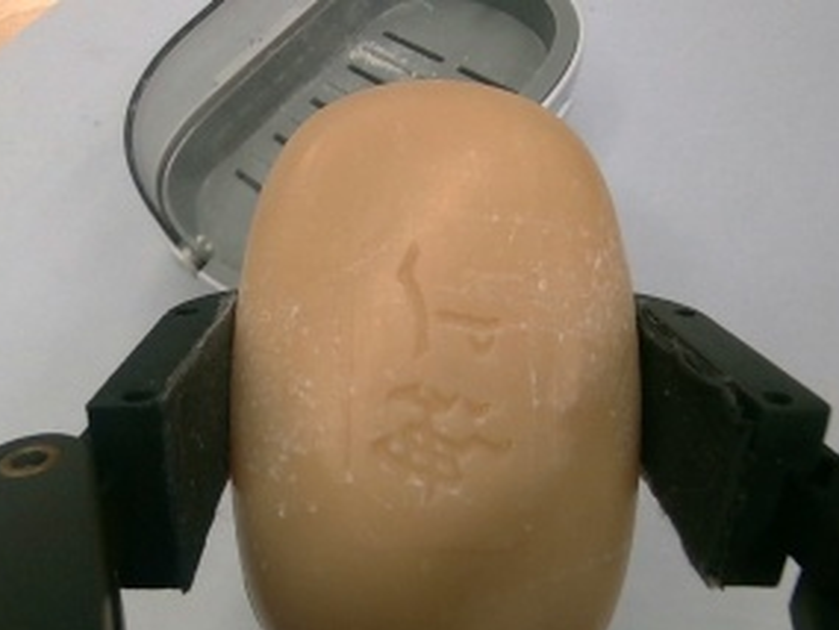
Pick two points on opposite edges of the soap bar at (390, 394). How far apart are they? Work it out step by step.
Physical size ≈ 5.3 cm
Endpoints: (234, 394), (637, 394)
Size in pixels = 637 − 234 = 403 px
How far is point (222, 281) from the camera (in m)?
0.163
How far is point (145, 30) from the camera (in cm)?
24.2
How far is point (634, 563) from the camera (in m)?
0.185
